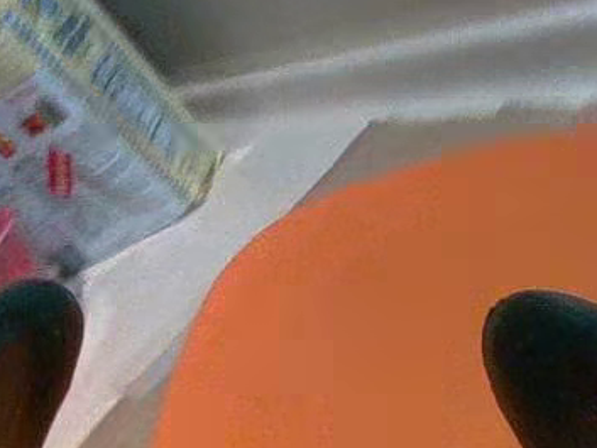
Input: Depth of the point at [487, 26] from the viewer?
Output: Looks like 338 mm.
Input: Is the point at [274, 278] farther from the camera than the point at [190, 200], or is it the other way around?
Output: The point at [190, 200], by depth.
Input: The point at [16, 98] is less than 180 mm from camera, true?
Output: no
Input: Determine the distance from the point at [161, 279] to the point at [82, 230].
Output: Estimated: 101 mm.
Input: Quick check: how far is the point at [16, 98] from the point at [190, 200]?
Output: Just about 130 mm.
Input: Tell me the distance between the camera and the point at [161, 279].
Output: That's 417 mm.
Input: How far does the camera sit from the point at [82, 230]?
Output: Roughly 483 mm from the viewpoint.
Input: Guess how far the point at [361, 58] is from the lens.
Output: About 410 mm from the camera.
